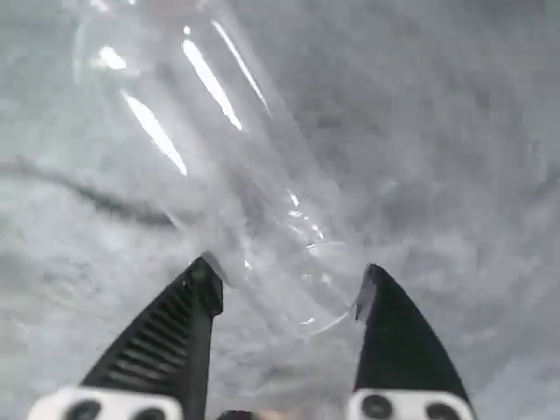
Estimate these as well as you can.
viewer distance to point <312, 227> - 0.140 m
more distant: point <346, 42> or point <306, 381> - point <306, 381>
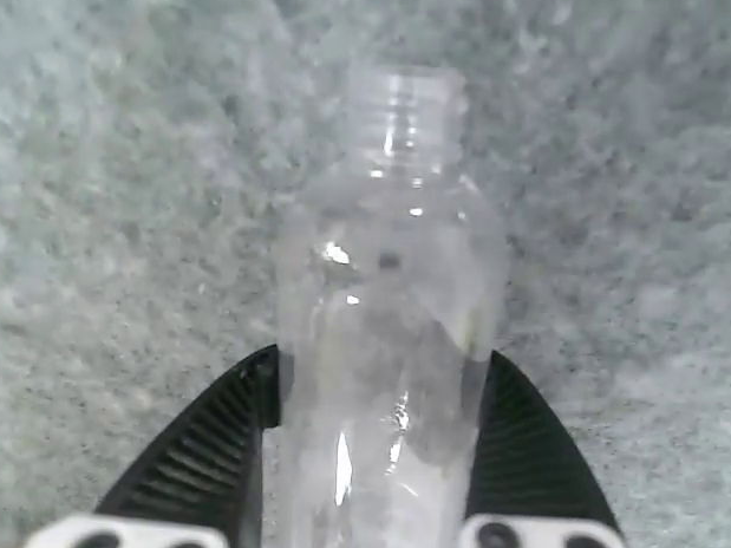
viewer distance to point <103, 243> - 0.126 m
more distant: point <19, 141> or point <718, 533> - point <718, 533>
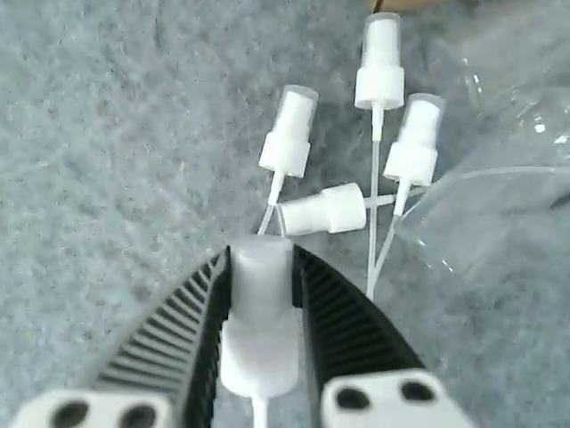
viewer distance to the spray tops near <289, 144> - 0.183 m
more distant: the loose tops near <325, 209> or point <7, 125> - point <7, 125>
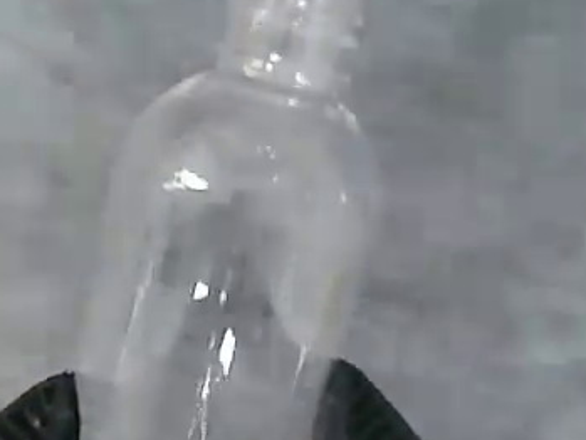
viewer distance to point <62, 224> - 0.135 m
